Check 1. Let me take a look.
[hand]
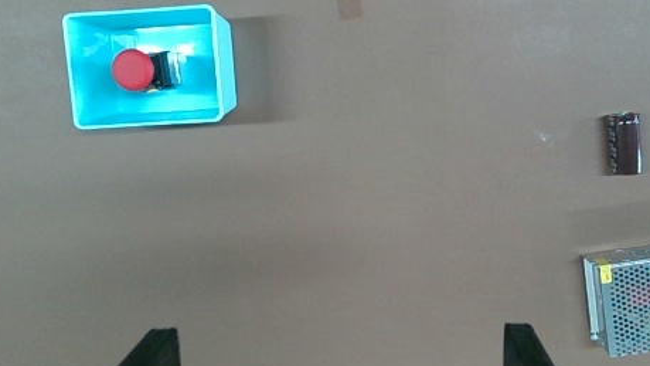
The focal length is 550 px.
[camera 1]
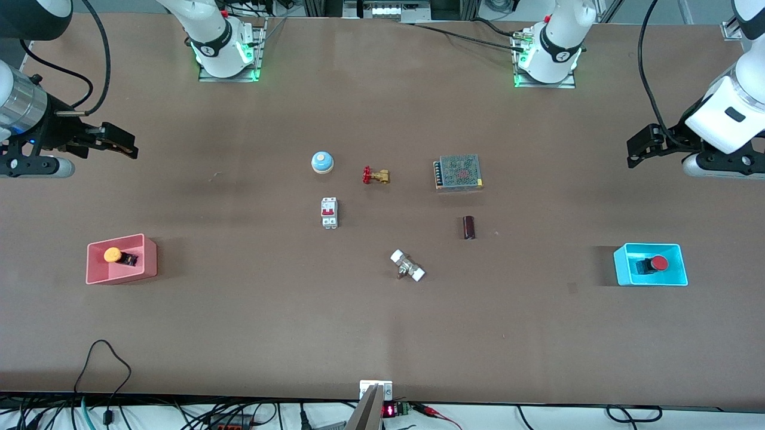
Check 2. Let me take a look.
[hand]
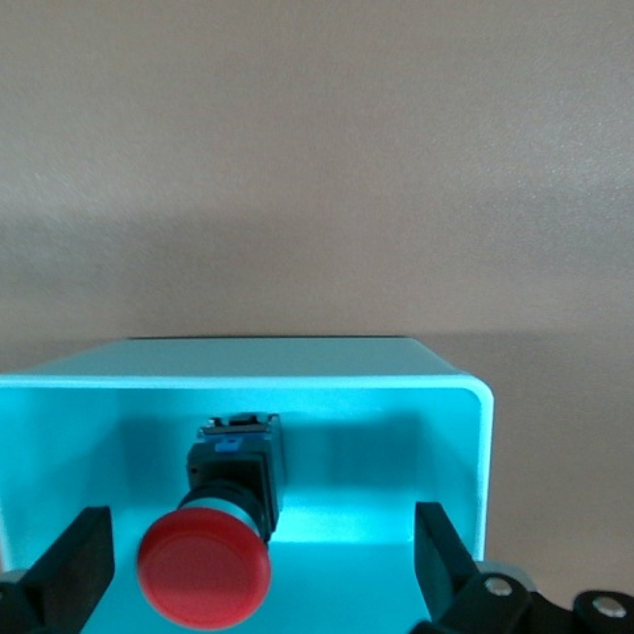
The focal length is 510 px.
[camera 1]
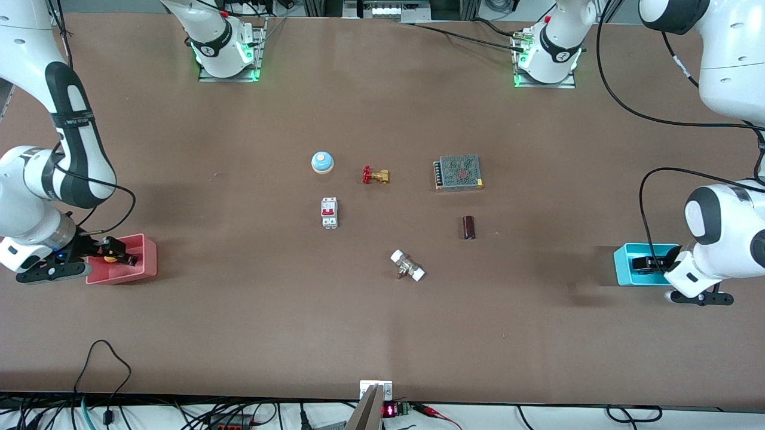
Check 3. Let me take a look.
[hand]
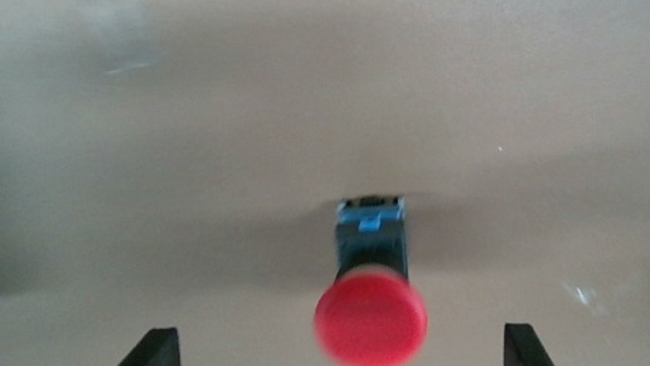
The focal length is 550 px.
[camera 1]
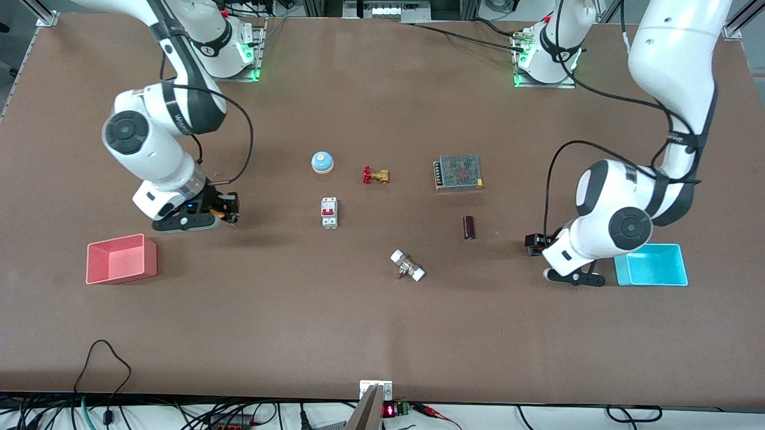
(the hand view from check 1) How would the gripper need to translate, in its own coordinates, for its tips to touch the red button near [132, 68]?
217 millimetres to the left, 89 millimetres up, 346 millimetres forward.
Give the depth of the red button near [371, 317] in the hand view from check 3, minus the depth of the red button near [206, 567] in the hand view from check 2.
46 millimetres.
